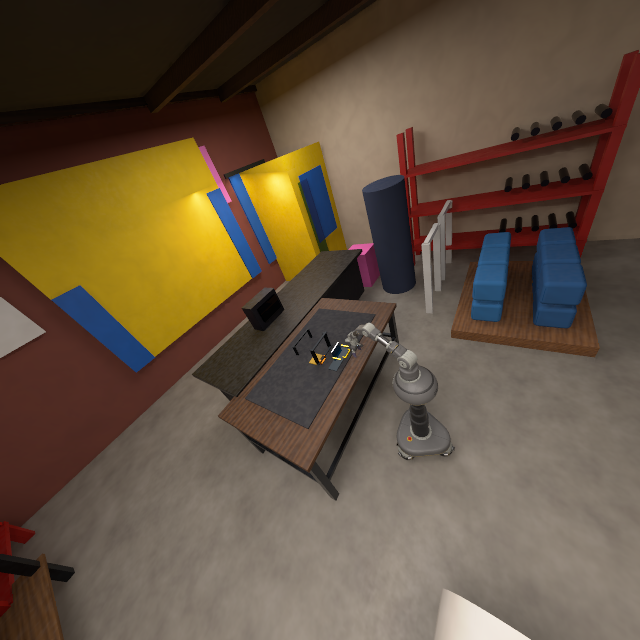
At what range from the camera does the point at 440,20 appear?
11.231 ft

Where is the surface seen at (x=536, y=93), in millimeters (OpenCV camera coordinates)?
(3068, -3210, 3409)

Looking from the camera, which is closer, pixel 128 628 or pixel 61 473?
pixel 128 628

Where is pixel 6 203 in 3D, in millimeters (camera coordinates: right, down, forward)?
(-3653, -1357, 2803)

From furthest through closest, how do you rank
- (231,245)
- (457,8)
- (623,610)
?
(231,245) > (457,8) > (623,610)

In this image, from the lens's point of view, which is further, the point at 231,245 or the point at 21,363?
the point at 231,245

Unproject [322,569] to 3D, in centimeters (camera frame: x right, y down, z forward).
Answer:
(2.1, 207.7, 200.3)

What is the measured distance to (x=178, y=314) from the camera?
4474 millimetres

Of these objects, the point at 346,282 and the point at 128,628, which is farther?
the point at 346,282

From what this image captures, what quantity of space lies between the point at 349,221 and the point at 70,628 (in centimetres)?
733.1

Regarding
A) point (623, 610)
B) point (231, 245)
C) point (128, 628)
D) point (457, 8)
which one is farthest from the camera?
point (231, 245)

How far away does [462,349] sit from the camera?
127.13 inches

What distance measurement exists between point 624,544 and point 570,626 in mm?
665

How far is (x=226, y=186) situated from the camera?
502.7 centimetres

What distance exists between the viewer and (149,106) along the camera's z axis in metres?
3.747

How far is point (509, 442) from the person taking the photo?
2278 mm

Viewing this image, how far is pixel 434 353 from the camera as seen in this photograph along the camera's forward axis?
331.8 cm

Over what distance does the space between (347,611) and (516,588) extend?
119.2 cm

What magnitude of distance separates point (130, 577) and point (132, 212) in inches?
179.89

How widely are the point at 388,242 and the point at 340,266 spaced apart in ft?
2.910

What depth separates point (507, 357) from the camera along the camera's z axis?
2.943 m

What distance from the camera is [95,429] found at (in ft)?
12.273

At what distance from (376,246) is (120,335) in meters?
4.420
